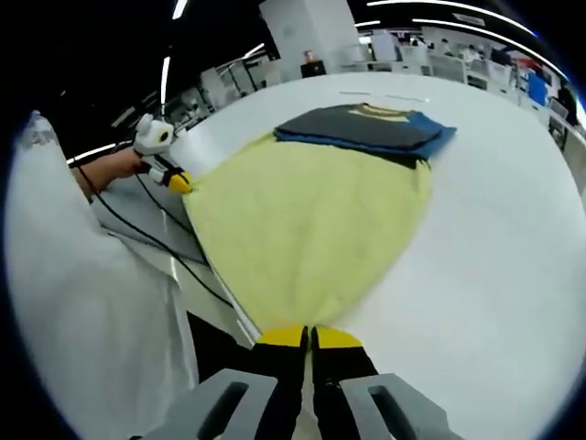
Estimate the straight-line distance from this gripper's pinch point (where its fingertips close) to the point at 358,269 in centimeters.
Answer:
4.3

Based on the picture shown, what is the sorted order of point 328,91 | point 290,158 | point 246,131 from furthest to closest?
point 328,91 > point 246,131 > point 290,158

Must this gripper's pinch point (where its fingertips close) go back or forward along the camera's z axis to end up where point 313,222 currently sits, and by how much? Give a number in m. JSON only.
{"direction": "forward", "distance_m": 0.052}

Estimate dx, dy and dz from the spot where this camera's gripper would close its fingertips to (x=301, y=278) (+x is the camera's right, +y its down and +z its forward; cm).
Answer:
(-1.1, -2.2, 1.5)

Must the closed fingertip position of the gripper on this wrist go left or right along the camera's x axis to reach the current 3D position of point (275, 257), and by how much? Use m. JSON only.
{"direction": "left", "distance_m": 0.035}

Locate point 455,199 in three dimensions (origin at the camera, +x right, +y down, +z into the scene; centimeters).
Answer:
(15.0, -3.3, 14.5)

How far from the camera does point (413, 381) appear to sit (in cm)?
7.6

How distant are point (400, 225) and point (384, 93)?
0.515 metres

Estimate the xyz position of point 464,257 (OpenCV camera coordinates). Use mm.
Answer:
(126, 19, 111)

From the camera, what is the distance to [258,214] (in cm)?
21.7

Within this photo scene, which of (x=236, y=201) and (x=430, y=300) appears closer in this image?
(x=430, y=300)

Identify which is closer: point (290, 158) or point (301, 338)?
point (301, 338)

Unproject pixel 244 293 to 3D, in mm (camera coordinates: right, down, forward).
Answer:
(-49, 51, 153)

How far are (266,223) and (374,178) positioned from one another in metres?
0.125

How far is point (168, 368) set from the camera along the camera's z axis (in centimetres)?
13.6

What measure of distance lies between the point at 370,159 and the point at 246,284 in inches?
7.79

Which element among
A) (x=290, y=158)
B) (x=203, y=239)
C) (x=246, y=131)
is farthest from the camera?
(x=246, y=131)

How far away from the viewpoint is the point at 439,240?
128 millimetres

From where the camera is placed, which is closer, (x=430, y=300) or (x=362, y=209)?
(x=430, y=300)

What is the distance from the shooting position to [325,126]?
31.2 centimetres

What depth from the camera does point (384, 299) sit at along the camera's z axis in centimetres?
11.8

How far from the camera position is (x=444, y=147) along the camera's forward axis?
0.652 feet

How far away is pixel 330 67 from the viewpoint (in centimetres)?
194.8

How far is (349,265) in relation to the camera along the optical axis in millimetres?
141

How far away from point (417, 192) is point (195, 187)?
0.375 m

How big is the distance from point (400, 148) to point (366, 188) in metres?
0.084

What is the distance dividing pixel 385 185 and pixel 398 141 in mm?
88
